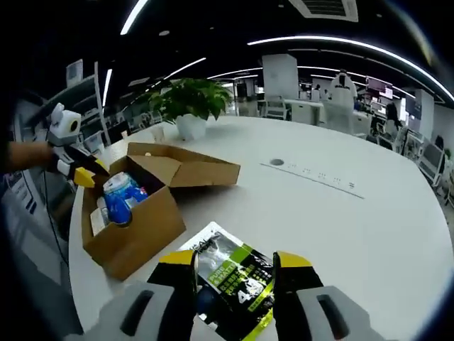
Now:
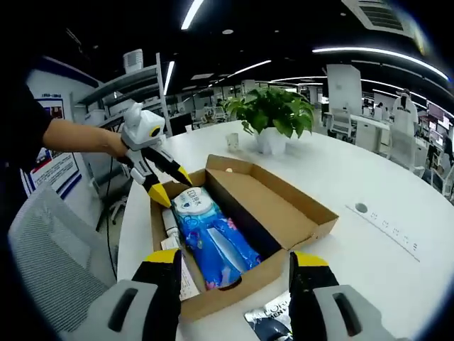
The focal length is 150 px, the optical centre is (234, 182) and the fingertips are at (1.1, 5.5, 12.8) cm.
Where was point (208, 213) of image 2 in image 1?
[125, 186]
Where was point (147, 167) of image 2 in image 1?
[71, 157]
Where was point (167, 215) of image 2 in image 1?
[99, 201]
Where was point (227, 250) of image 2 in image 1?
[133, 204]
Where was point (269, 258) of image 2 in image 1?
[153, 193]
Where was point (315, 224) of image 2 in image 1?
[214, 175]
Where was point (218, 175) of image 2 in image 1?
[137, 158]
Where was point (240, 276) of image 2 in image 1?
[131, 210]
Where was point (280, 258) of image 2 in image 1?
[166, 195]
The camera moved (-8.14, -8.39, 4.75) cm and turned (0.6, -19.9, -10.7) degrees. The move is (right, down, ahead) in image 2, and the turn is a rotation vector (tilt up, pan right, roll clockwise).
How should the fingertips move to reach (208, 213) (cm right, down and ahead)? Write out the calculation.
In image 1: (125, 186)
Lens distortion: too large to triangulate
Estimated depth ~ 28.2 cm
Right of the camera ~ -5.1 cm
Down from the camera ~ 6.0 cm
From the fingertips = (right, down, depth) - fingertips = (-5.1, 6.0, 28.2) - (1.1, 5.5, 12.8) = (-6.2, 0.5, 15.4) cm
If I closed now, would that point be between the fingertips? no
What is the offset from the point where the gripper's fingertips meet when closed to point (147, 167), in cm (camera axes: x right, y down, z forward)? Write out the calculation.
In image 1: (71, 157)
Lens distortion: too large to triangulate
Estimated depth ~ 24.3 cm
Right of the camera ~ -16.1 cm
Down from the camera ~ -2.8 cm
From the fingertips = (right, down, depth) - fingertips = (-16.1, -2.8, 24.3) - (1.1, 5.5, 12.8) = (-17.2, -8.3, 11.5) cm
If I closed now, would that point be between the fingertips? no
